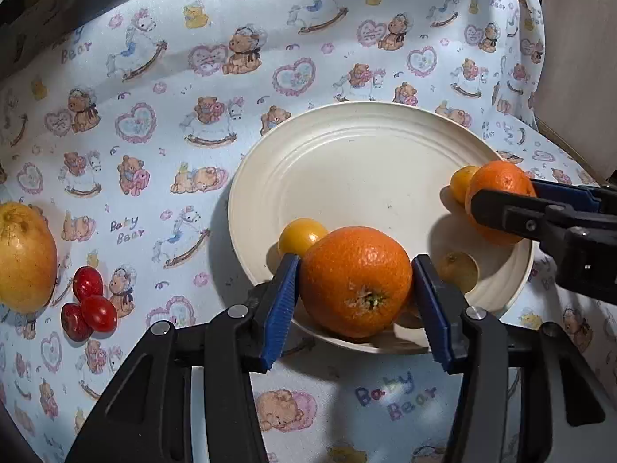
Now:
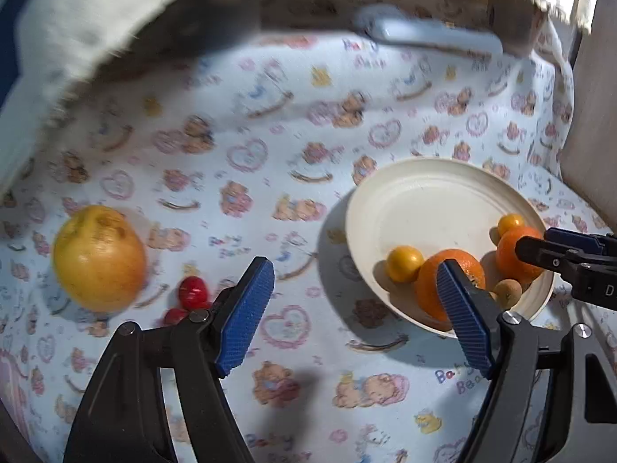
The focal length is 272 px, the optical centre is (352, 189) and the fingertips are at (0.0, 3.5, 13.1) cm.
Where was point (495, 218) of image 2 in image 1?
[449, 173]
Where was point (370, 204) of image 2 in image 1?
[275, 165]
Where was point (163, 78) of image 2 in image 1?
[46, 58]
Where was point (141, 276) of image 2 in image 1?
[52, 271]
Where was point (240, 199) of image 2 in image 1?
[138, 174]
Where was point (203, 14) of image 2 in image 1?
out of view
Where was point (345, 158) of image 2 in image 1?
[249, 112]
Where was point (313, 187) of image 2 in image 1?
[215, 151]
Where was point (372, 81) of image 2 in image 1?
[262, 11]
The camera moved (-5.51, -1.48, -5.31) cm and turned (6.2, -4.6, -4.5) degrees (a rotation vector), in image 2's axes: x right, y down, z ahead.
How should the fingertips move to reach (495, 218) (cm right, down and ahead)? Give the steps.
Match in image 1: (449, 173)
Lens distortion: too large to triangulate
Depth ~ 25.0 cm
Right of the camera ~ 14.6 cm
Down from the camera ~ 3.0 cm
Offset = (right, down, depth) - fingertips = (14.6, 3.0, 25.0) - (0.0, 3.5, 13.1) = (14.6, -0.5, 11.9) cm
Between the fingers? no
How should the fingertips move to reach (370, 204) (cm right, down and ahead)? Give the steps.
Match in image 1: (275, 165)
Lens distortion: small
Without the rotation = (275, 165) rotated by (-6.2, 4.6, 4.5) degrees = (299, 190)
Shift in x = 299 - 370 = -71 px
Pixels from centre = 299 - 352 = -53 px
Depth = (focal length * move right - pixels from centre * move ahead) / shift = (272 * (-5.51) - (-53) * (-5.31)) / (-71) = (-1498.72 - 281.43) / (-71) = -1780.15 / (-71) = 25.1 cm
Right of the camera = (x - centre x) * depth / focal length = (370 - 352) * 25.1 / 272 = 1.7 cm
Down from the camera = (y - centre y) * depth / focal length = (204 - 189) * 25.1 / 272 = 1.4 cm
Offset = (right, down, depth) - fingertips = (1.7, 1.4, 25.1) - (0.0, 3.5, 13.1) = (1.7, -2.1, 12.0) cm
Between the fingers? no
